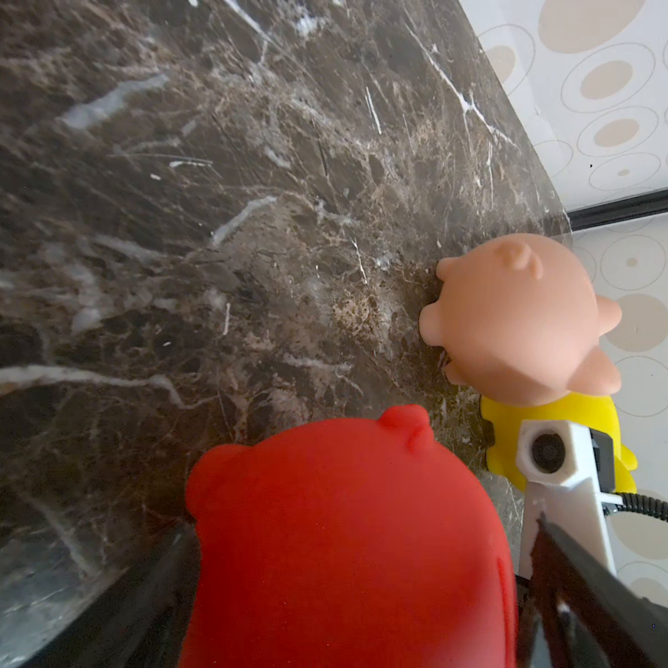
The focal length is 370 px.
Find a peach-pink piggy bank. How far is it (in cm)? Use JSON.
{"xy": [519, 318], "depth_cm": 22.4}
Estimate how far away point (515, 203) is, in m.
0.462
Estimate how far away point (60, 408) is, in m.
0.109
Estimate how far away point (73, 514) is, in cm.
11.0
